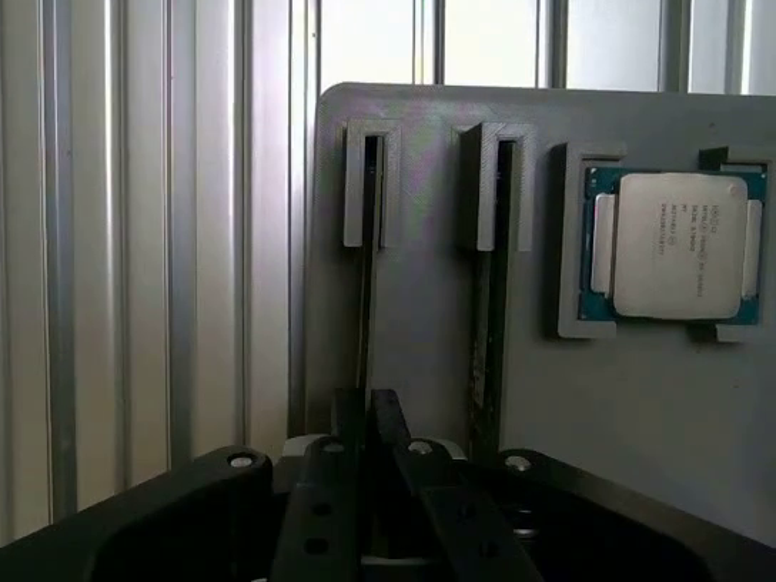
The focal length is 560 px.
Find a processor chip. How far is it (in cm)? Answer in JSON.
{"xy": [682, 221], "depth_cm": 16.0}
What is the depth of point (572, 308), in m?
0.165
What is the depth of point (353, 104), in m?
0.174
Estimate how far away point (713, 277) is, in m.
0.160
